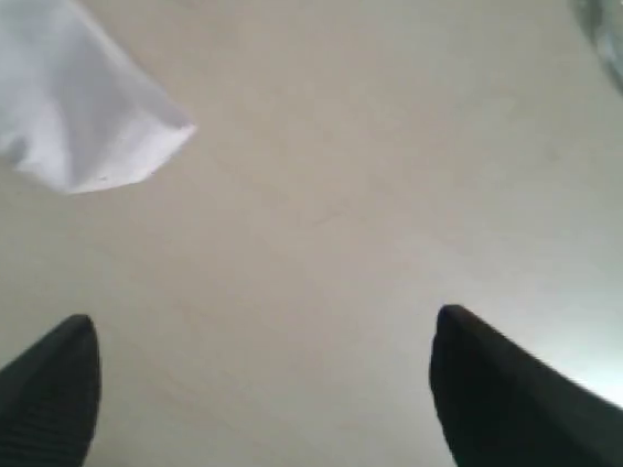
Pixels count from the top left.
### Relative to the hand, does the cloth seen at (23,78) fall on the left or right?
left

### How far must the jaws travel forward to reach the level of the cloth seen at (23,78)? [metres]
approximately 0.115 metres

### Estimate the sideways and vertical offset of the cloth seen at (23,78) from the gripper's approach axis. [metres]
0.093 metres left; 0.043 metres up

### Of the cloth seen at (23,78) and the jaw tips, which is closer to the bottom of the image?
the jaw tips

